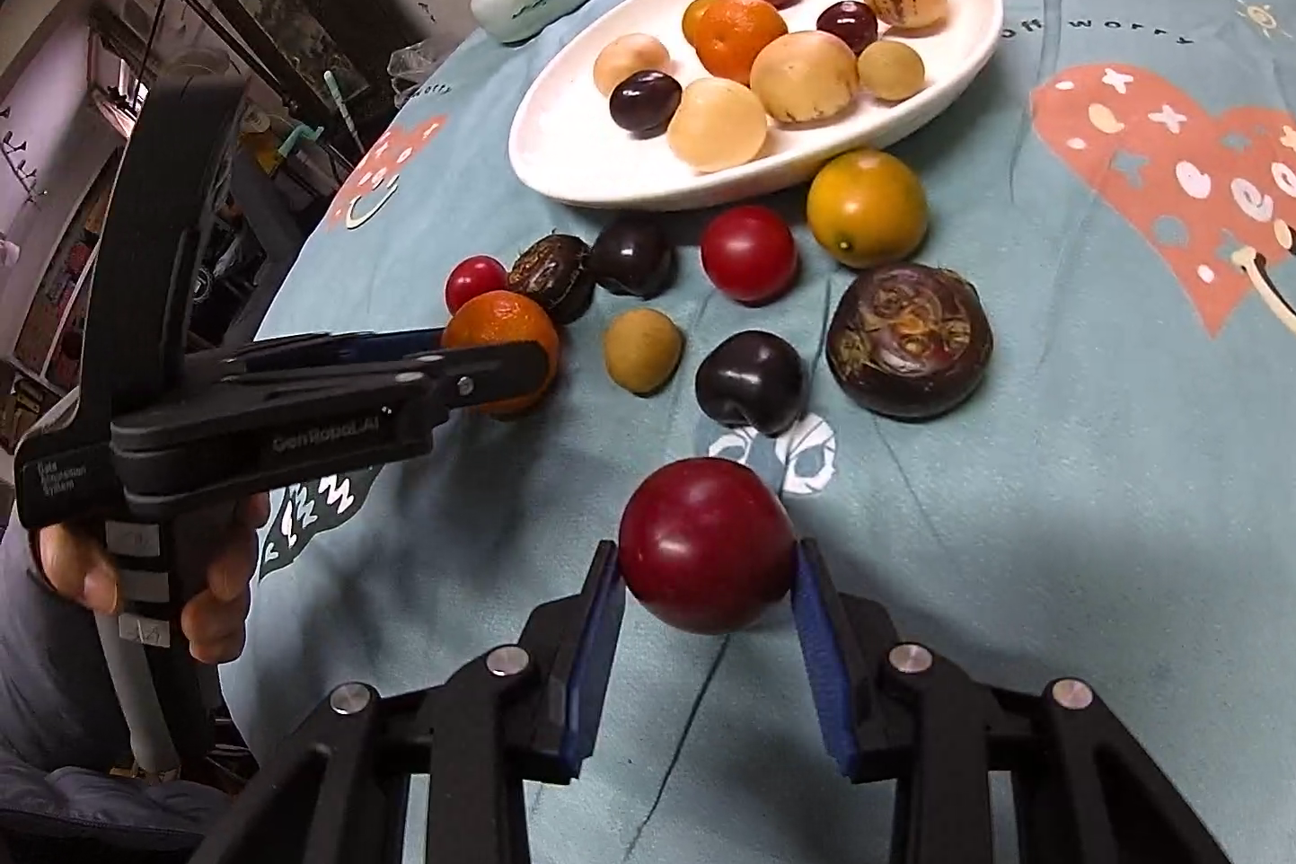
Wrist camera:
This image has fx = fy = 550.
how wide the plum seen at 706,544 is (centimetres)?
around 3.6 cm
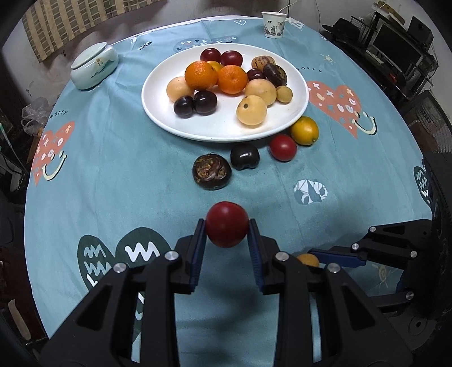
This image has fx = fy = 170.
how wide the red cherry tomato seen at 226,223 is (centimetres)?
around 2.9 cm
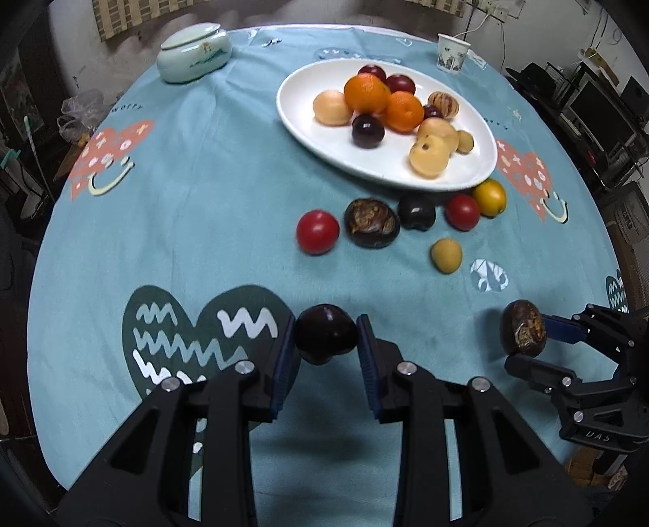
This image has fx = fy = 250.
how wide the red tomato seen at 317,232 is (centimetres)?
around 3.1 cm
